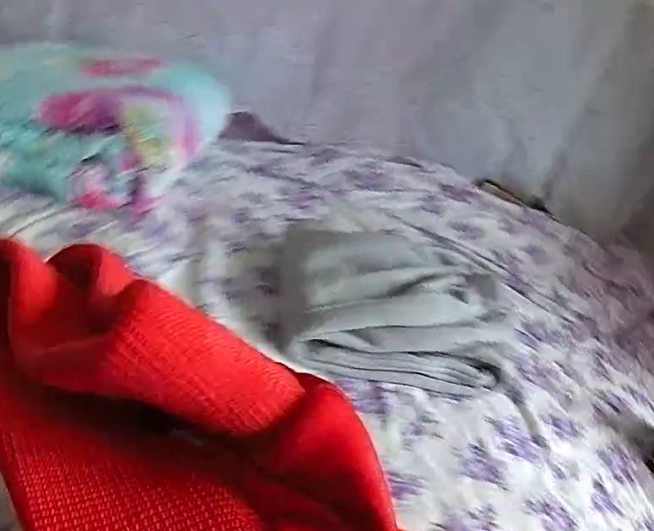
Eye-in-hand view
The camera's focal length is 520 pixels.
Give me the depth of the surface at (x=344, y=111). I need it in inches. 36.1in.
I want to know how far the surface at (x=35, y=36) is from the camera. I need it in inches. 31.1in.
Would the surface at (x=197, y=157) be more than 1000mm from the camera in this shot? No.
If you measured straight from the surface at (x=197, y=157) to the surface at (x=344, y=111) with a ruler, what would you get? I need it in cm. 28.4cm.
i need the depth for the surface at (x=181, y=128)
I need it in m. 0.609m.
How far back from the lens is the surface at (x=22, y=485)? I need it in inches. 2.8in.
